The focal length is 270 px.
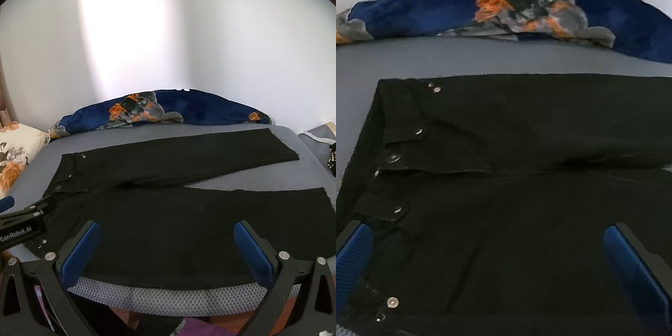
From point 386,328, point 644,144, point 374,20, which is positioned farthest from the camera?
point 374,20

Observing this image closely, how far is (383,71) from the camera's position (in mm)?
445

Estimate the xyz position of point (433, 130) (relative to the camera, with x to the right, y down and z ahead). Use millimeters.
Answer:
(-87, -46, 329)

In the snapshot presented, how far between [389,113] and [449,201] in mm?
168

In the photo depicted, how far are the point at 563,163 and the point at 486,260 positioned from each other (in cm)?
13.4

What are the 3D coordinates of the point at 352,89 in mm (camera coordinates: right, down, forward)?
(-267, -134, 412)

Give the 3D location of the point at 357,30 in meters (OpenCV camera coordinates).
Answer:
(-0.330, -0.306, 0.495)

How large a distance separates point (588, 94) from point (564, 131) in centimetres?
11.0

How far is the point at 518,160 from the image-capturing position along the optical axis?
0.976 feet

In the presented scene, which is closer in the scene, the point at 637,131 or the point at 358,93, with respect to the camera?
the point at 637,131

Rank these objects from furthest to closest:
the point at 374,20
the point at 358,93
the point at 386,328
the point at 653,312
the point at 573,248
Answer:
the point at 374,20
the point at 358,93
the point at 573,248
the point at 386,328
the point at 653,312

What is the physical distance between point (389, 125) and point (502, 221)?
195 millimetres

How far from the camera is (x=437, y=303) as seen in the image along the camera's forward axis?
0.20 meters

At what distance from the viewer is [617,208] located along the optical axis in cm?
25.8

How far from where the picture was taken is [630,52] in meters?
0.50

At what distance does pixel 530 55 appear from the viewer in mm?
483

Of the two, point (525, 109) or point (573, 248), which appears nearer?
point (573, 248)

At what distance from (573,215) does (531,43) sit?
1.292 feet

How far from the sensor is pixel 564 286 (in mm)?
215

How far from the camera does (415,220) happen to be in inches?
9.70

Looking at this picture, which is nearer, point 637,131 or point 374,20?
point 637,131

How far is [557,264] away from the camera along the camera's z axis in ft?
0.74

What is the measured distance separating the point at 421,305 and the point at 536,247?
0.11 m
